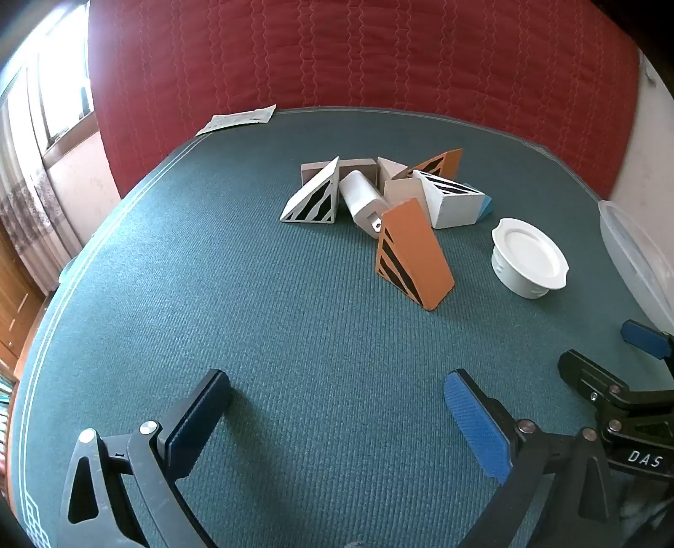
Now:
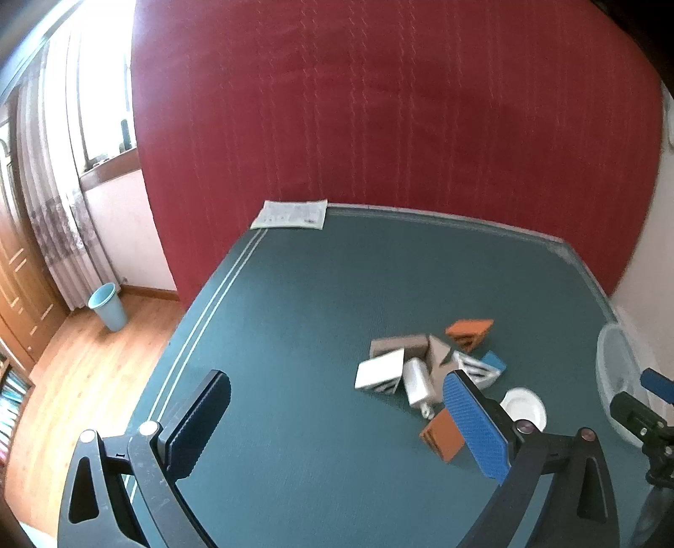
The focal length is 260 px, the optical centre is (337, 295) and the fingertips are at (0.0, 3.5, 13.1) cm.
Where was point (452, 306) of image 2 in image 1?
[412, 158]
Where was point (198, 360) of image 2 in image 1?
[113, 239]
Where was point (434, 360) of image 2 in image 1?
[385, 176]
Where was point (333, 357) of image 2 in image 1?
[259, 199]
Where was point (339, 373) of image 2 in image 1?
[263, 211]
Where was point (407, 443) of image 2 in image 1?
[355, 281]
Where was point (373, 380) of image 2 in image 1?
[300, 198]
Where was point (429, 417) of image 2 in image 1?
[382, 226]
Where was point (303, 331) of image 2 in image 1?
[229, 186]
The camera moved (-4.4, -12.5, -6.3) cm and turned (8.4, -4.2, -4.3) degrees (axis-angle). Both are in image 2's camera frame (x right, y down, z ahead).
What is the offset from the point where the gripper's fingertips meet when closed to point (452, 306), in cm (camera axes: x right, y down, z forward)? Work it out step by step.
Match in image 1: (412, 158)
Lens distortion: too large to triangulate
Estimated depth ≈ 33.6 cm
Right of the camera ≈ 16.0 cm
Down from the camera ≈ 1.6 cm
Offset = (right, down, depth) − fingertips = (16.0, 1.6, 33.6) − (0.0, 3.5, 13.1) = (16.0, -1.9, 20.5) cm
Between the fingers? no
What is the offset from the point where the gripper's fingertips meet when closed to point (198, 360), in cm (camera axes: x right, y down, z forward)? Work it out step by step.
Match in image 1: (113, 239)
Lens distortion: too large to triangulate
Estimated depth ≈ 27.6 cm
Right of the camera ≈ -16.9 cm
Down from the camera ≈ 7.9 cm
Offset = (right, down, depth) − fingertips = (-16.9, 7.9, 27.6) − (0.0, 3.5, 13.1) = (-16.9, 4.4, 14.5) cm
Between the fingers? no
